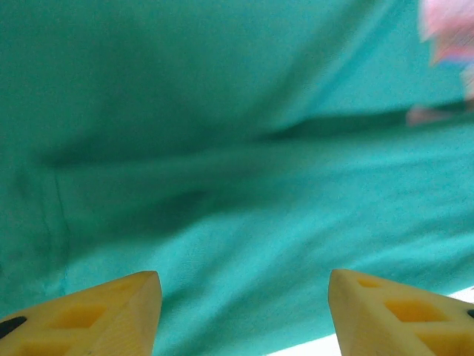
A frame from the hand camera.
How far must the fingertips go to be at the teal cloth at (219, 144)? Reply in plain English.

Distance is 0.057 meters.

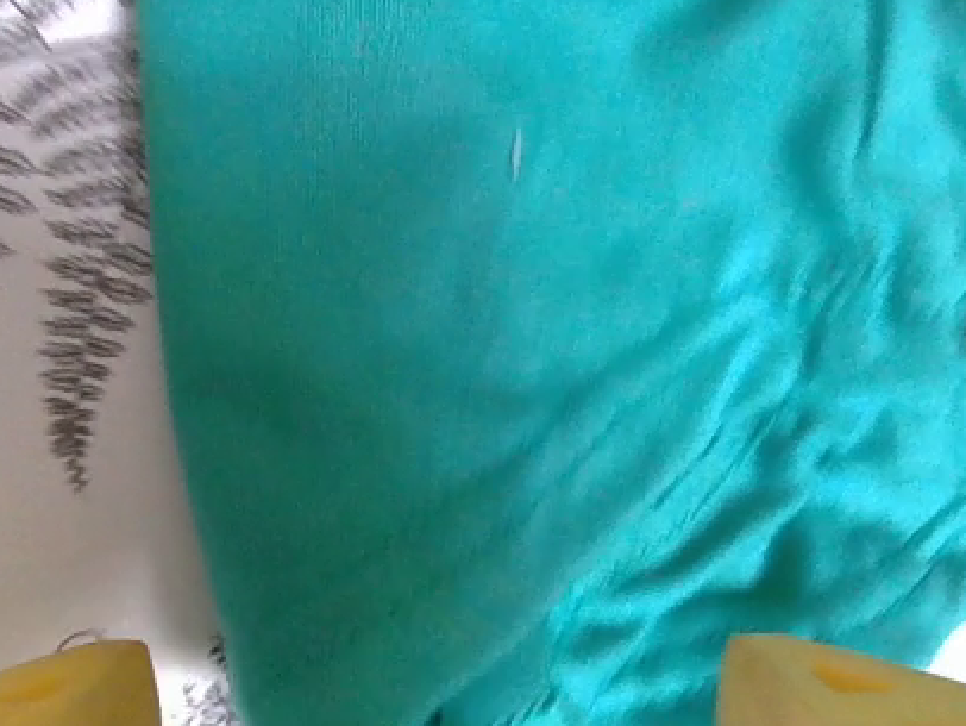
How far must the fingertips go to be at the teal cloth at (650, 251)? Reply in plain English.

Distance is 0.078 meters.

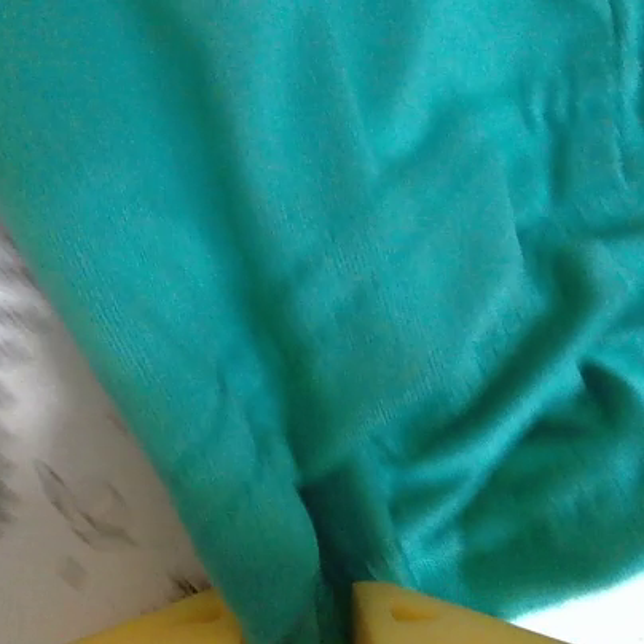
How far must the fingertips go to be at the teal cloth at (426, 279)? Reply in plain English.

Distance is 0.054 meters.

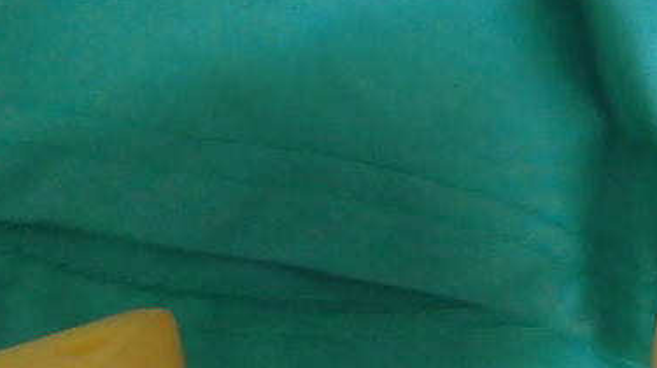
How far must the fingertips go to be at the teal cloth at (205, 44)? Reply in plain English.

Distance is 0.063 meters.

